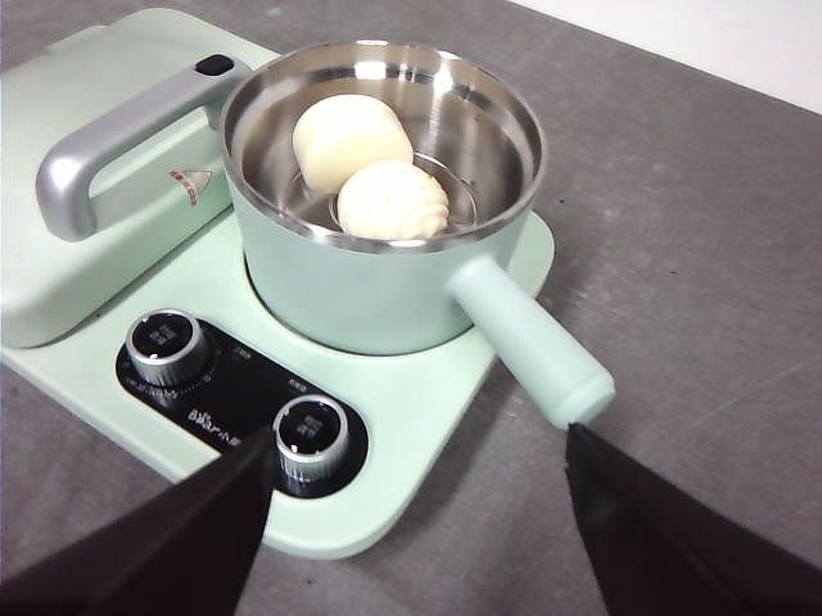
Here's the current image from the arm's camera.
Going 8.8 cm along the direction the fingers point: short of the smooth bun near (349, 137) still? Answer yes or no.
Yes.
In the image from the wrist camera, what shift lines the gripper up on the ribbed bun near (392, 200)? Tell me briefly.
Move the gripper 1.5 cm left and 1.8 cm up.
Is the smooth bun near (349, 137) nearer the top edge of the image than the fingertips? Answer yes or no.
Yes.
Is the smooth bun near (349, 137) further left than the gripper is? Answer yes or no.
Yes.
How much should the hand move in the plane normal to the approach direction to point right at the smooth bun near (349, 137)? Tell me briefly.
Move the gripper 3.8 cm left and 4.5 cm up.
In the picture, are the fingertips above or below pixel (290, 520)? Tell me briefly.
The fingertips appear above pixel (290, 520) in the picture.
